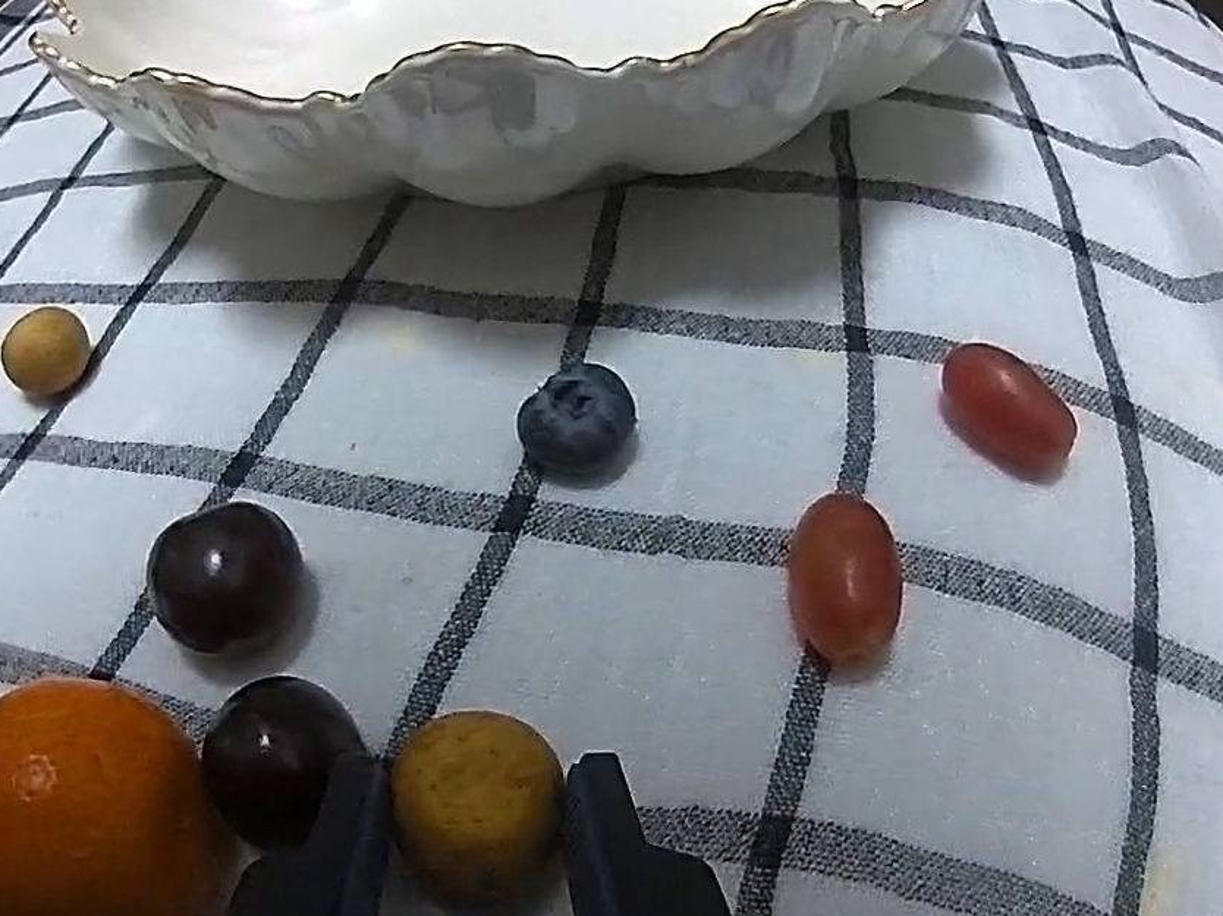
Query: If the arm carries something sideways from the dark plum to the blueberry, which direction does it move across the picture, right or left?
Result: Right
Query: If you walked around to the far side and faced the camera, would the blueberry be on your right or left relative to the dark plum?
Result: Left
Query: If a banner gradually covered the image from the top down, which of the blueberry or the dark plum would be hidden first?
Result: The blueberry
